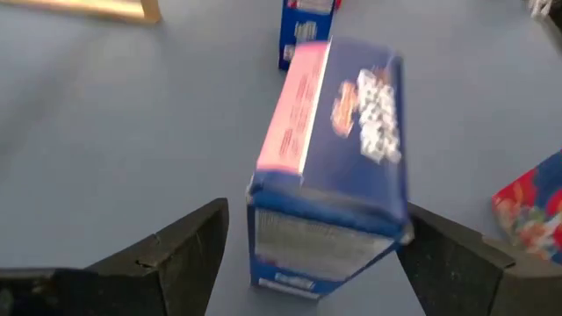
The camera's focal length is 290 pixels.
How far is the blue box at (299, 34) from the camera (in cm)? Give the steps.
Physical span ≈ 4.0 cm
Edges: (280, 33), (328, 36)
Span in the image = √((328 - 280)² + (36 - 33)²) = 48 px
Distance from the camera = focal length × physical span / span in the image = 290 × 4.0 / 48 = 24.2 cm
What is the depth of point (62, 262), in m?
0.17
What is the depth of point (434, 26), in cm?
35.0
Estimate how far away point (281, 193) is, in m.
0.07
